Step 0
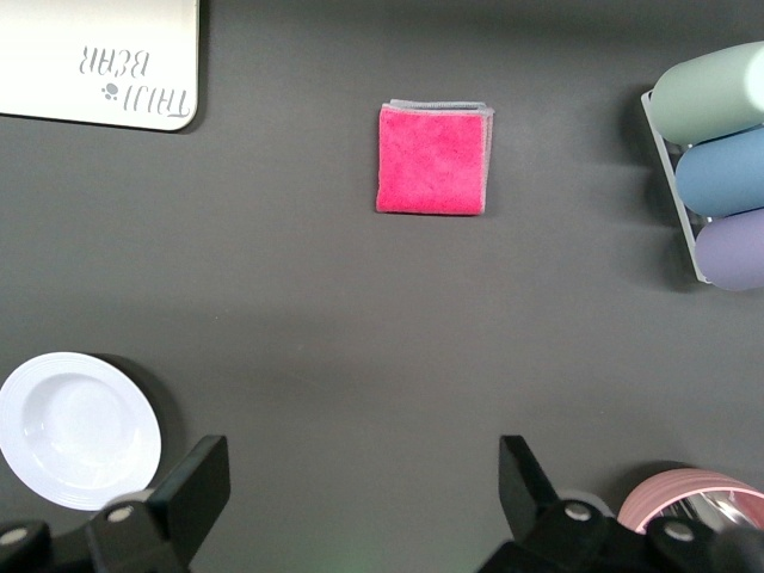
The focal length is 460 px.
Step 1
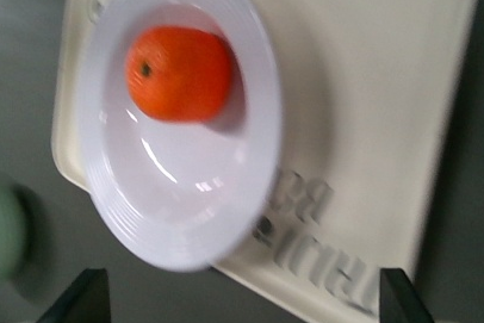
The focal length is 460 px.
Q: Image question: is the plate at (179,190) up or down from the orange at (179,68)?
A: Down.
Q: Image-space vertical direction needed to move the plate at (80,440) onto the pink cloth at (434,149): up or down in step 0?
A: Up.
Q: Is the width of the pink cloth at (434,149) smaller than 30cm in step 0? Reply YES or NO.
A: YES.
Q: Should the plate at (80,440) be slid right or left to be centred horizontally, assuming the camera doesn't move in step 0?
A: Right.
